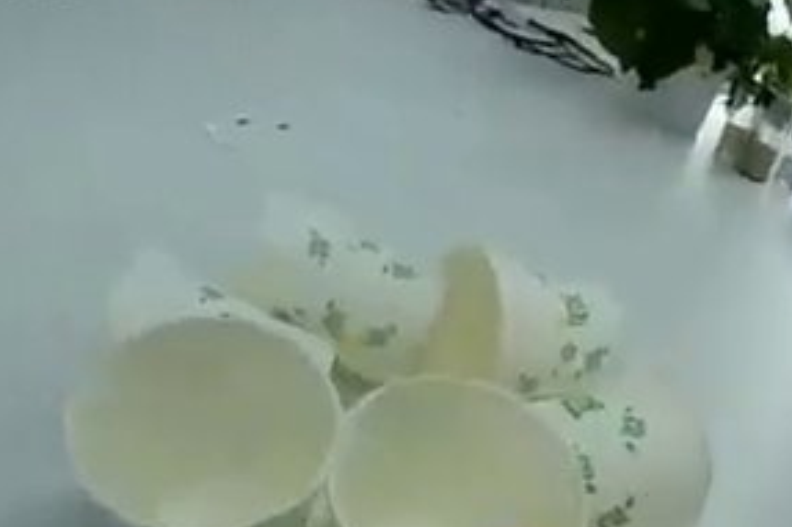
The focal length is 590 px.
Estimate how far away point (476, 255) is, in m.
0.25
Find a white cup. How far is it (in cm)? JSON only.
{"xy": [324, 277], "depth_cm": 23.7}
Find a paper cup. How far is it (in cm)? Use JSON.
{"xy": [445, 462], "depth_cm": 15.9}
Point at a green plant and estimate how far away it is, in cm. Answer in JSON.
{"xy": [680, 1], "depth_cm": 55.9}
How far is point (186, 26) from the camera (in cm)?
68.1
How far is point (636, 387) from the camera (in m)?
0.21
